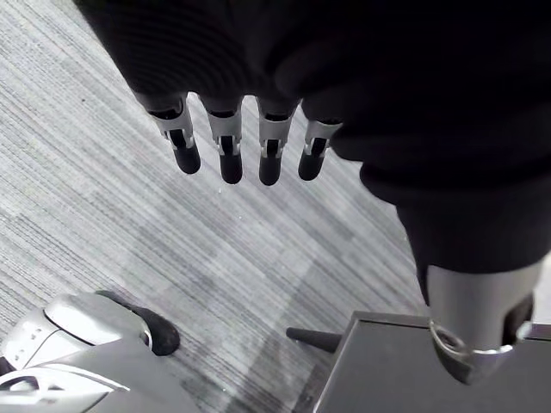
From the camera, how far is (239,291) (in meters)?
0.573

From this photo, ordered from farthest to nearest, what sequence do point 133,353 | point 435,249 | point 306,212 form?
point 306,212 → point 133,353 → point 435,249

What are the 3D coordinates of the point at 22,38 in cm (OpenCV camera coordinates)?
(-49.8, -33.9, 48.5)

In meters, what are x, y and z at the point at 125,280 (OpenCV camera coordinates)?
(-0.300, 0.125, 0.498)

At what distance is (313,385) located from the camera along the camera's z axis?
23.75 inches

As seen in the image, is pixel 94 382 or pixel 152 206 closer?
pixel 94 382

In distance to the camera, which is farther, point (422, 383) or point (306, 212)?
point (306, 212)

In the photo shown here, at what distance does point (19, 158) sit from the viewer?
464 millimetres

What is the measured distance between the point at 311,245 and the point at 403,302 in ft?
1.103

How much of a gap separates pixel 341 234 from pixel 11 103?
29.17 inches

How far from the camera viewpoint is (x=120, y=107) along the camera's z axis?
0.541 metres

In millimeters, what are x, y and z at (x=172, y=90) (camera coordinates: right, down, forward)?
(-35, -40, 84)

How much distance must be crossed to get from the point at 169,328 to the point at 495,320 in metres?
0.557

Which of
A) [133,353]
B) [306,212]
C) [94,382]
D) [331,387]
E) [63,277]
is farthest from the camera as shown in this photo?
[306,212]

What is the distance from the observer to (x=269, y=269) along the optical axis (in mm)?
608

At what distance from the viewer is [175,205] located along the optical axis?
1.810 ft

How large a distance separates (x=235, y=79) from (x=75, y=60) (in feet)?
2.160

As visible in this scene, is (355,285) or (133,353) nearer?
(133,353)

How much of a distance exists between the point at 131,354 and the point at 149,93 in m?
0.269

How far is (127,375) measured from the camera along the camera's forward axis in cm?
20.9

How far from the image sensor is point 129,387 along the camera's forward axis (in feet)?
0.622

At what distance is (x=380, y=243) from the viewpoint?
75.2 centimetres

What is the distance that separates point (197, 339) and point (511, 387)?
0.491 metres
